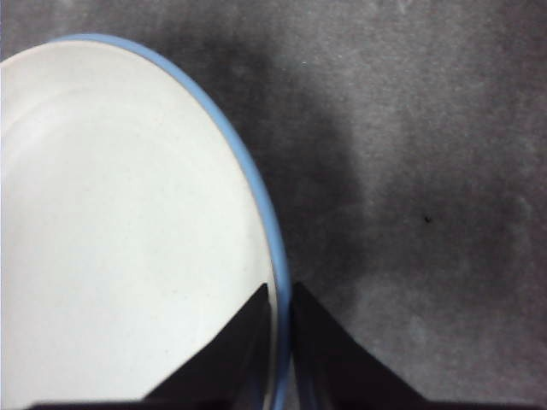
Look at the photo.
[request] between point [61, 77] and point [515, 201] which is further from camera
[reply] point [61, 77]
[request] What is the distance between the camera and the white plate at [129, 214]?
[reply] 14.7 centimeters
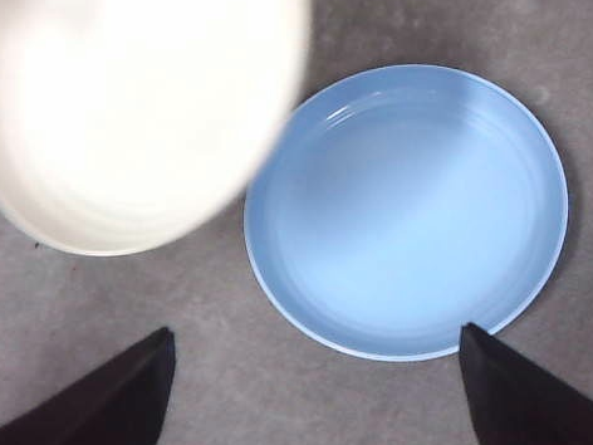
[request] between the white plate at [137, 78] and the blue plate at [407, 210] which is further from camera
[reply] the blue plate
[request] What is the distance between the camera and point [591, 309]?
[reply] 32.0 centimeters
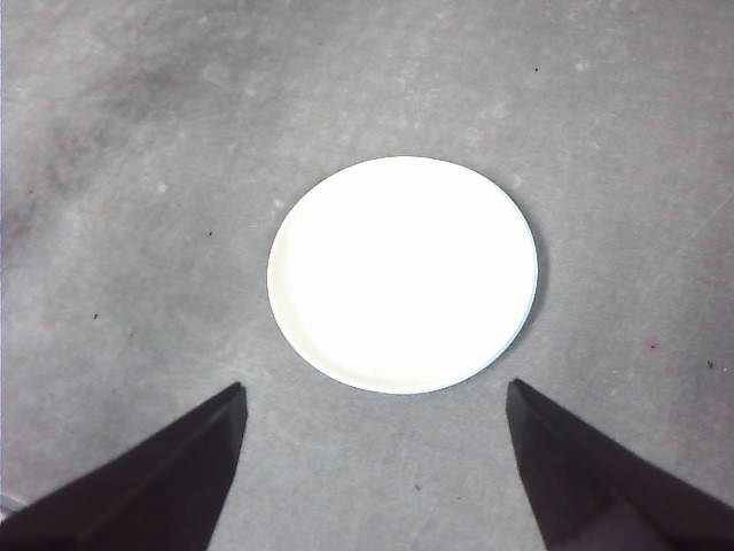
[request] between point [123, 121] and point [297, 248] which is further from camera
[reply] point [123, 121]
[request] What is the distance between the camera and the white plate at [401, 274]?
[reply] 42.3 centimeters
